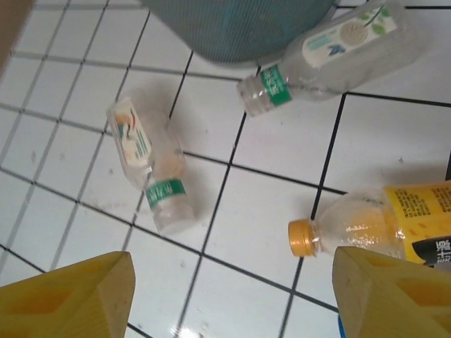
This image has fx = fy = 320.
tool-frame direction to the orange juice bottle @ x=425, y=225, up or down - Down.
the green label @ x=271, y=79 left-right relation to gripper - Right.
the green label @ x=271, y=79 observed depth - 0.305m.
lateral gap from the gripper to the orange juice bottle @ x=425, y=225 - 0.134m right.
